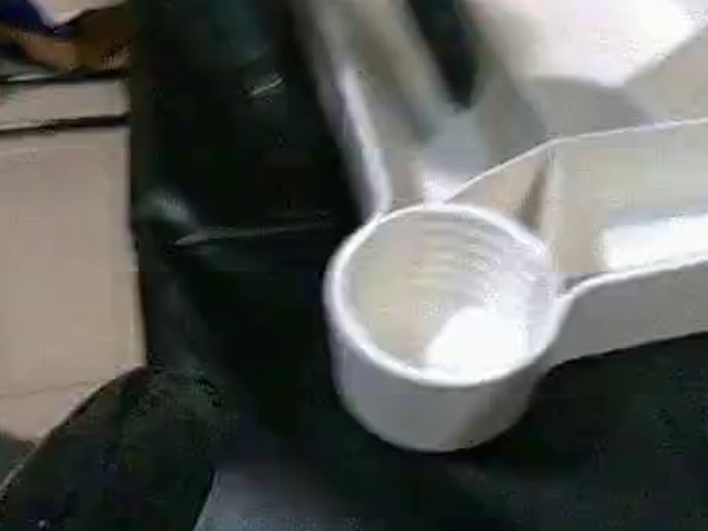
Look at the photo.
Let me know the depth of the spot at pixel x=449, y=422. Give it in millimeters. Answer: 180 mm.
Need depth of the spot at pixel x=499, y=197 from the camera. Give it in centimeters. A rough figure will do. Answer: 22 cm.
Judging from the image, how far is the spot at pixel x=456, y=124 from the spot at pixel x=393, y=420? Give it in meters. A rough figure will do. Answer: 0.14 m.
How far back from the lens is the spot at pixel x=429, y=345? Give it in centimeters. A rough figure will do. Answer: 20 cm.
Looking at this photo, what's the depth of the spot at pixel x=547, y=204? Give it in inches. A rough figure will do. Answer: 9 in.
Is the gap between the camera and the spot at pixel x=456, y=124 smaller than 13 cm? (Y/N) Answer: N.
